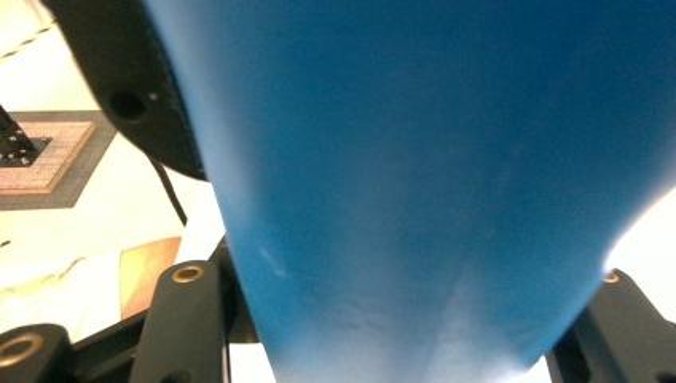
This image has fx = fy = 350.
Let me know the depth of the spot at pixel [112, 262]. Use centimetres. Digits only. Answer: 37.5
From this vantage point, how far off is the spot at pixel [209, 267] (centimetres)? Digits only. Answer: 7.8
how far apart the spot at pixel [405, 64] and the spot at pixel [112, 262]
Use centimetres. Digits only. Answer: 43.5
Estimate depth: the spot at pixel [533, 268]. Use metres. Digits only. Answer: 0.048
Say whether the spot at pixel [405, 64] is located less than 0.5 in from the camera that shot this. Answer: No.
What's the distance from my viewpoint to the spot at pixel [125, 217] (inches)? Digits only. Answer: 45.3
